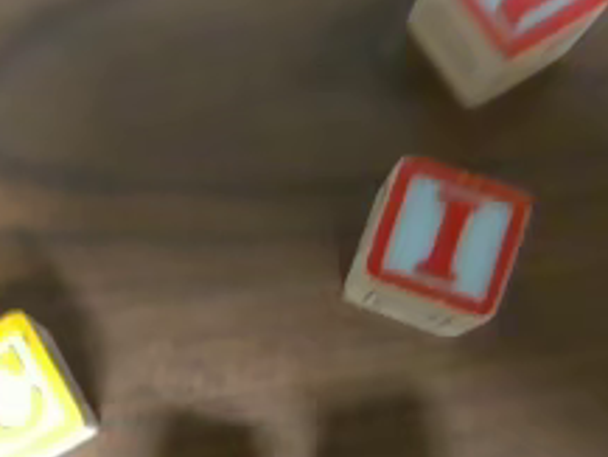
Quick sanity check: the spot at 430,1 more than 53 cm out from the camera? Yes or no?
Answer:
no
Quick sanity check: the spot at 441,77 more than 11 cm out from the camera? Yes or no?
Answer:
yes
Quick sanity check: the spot at 21,217 more than 30 cm out from the camera? Yes or no?
Answer:
no
Quick sanity check: the spot at 239,9 more than 33 cm out from the camera? Yes or no?
Answer:
no
Quick sanity check: the spot at 29,149 more than 40 cm out from the camera? Yes or no?
Answer:
no
